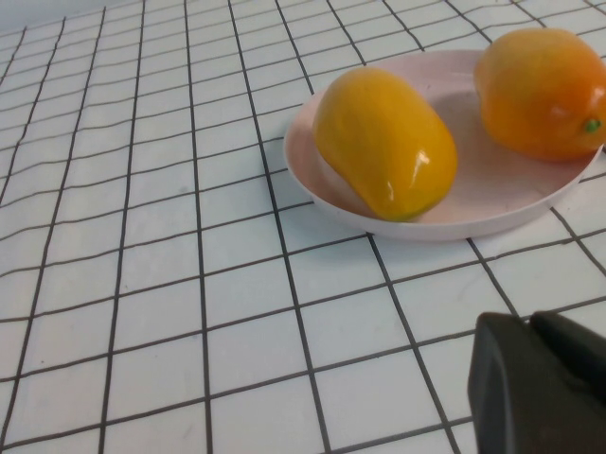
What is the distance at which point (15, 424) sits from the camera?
0.266 m

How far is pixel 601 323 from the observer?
9.74 inches

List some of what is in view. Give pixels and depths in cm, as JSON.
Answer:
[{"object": "pink plate", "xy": [492, 181], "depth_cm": 32.3}]

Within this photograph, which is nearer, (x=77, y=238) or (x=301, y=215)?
(x=301, y=215)

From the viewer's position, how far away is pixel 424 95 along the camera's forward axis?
0.401m

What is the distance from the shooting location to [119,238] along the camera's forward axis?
353 millimetres

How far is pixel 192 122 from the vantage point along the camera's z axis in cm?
44.2

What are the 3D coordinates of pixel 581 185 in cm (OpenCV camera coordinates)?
(15.2, -2.7, 31.1)

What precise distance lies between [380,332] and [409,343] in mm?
15

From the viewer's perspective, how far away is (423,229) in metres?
0.286

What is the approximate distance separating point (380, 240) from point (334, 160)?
5.1 cm

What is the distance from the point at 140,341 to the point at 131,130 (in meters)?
0.217

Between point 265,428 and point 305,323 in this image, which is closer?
point 265,428

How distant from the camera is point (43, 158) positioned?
1.455ft

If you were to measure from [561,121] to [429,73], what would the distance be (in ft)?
0.467

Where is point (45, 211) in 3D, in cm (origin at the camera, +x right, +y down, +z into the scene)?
(-17.1, -1.6, 38.9)

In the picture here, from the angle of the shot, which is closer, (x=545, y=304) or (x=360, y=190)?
(x=545, y=304)

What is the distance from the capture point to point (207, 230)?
34.3cm
